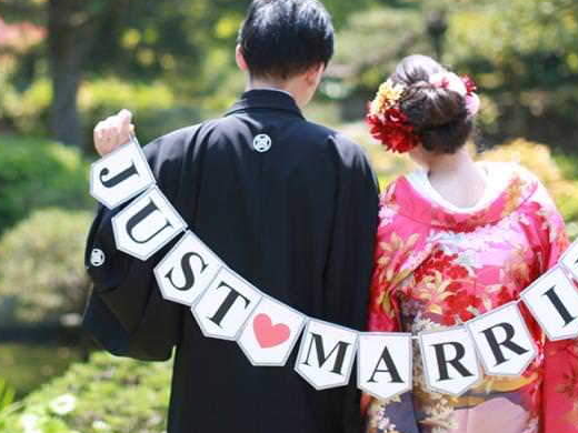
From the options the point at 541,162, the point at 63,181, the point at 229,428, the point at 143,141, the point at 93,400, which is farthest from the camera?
the point at 143,141

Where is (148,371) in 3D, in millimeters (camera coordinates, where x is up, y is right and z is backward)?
(-606, -550, -4894)

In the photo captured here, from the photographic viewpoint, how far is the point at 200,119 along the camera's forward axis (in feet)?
45.4

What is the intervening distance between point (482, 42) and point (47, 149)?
422cm

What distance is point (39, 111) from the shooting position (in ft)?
47.9

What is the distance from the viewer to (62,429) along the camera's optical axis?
185 inches

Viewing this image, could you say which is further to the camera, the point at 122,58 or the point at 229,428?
the point at 122,58

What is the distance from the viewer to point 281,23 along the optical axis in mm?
2603

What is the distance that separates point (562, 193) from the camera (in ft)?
29.7

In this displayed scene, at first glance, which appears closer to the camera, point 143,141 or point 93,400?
point 93,400

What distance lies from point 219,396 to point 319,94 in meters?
12.5

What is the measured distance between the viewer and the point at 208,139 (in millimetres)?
2622

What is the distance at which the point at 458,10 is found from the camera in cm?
1264

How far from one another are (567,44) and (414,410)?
8.31m

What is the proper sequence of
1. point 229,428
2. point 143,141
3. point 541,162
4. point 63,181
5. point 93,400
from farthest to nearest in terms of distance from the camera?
point 143,141 → point 63,181 → point 541,162 → point 93,400 → point 229,428

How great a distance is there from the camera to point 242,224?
8.54ft

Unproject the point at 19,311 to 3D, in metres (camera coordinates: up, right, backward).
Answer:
(-0.71, -1.99, -9.19)

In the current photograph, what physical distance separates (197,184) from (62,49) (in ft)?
34.4

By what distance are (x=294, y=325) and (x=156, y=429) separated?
2.23 m

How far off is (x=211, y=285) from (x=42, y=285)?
6735 millimetres

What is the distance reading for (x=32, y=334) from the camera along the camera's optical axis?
9548 mm

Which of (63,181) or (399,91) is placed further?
(63,181)

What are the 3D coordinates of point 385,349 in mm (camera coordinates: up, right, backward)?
(-269, 194, -2572)
